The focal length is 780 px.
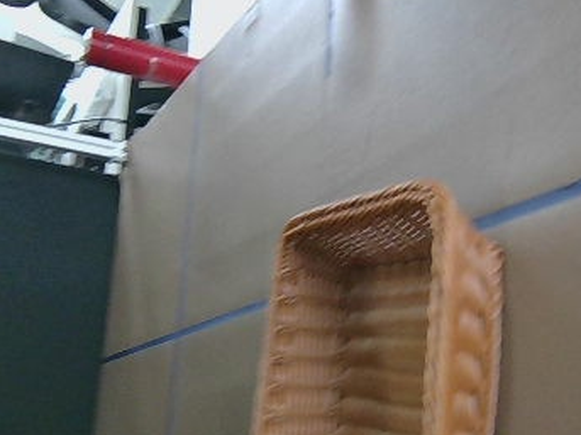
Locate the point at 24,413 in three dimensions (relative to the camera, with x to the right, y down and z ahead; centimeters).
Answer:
(-43.9, 32.6, 133.4)

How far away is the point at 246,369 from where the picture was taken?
0.84 metres

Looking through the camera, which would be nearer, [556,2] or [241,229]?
[556,2]

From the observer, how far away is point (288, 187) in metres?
0.81

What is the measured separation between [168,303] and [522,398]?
2.411 feet

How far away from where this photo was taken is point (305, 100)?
814 mm

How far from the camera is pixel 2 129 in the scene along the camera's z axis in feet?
4.58

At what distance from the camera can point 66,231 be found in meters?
1.43

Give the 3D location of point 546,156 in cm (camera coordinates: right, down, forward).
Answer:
(15.7, -3.8, 47.1)

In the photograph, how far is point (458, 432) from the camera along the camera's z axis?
44.6 centimetres

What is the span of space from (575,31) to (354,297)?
0.895 feet

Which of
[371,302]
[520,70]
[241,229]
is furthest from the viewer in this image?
[241,229]

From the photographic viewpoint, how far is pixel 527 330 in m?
0.46

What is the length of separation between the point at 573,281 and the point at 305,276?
259 millimetres

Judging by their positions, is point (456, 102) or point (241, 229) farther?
point (241, 229)

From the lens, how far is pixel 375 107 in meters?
0.68

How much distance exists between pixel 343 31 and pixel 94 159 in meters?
0.84

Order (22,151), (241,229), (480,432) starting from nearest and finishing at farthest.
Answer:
1. (480,432)
2. (241,229)
3. (22,151)

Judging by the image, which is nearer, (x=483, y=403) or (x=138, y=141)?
(x=483, y=403)

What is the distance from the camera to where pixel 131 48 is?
1390 millimetres

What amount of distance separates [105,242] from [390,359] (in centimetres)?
97.5

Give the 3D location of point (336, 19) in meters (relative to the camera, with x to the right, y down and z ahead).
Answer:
(0.046, -0.197, 0.778)

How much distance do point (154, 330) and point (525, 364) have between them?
781 mm
